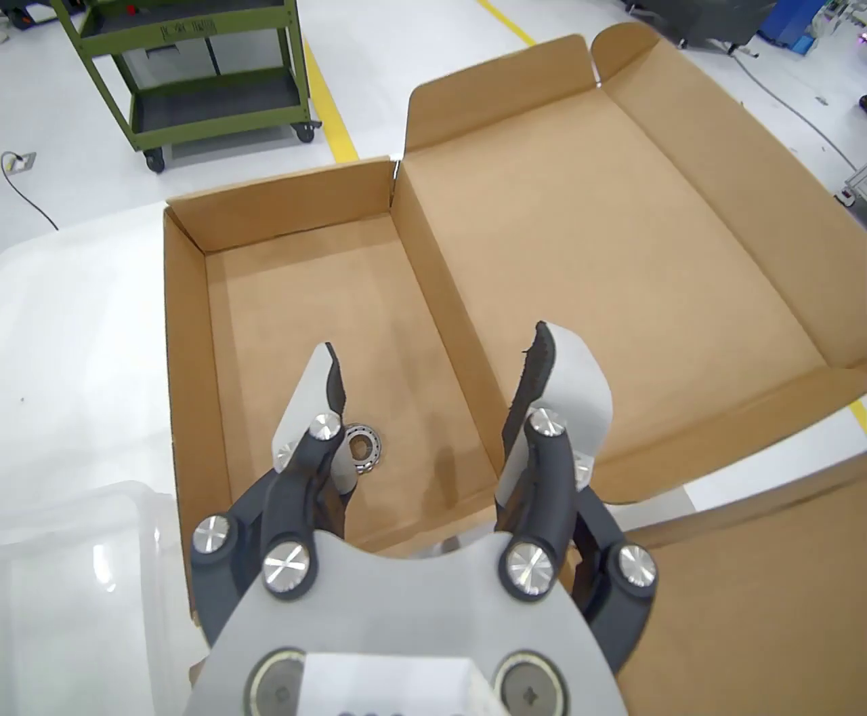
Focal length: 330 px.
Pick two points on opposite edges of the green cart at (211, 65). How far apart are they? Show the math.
Physical size ≈ 68.8 cm
Opposite edges: (96, 88), (302, 47)
Apparent size = sqrt((302 - 96)^2 + (88 - 47)^2) = 210 px
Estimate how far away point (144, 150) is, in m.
1.154
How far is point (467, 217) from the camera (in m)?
0.268
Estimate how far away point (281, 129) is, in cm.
137.2
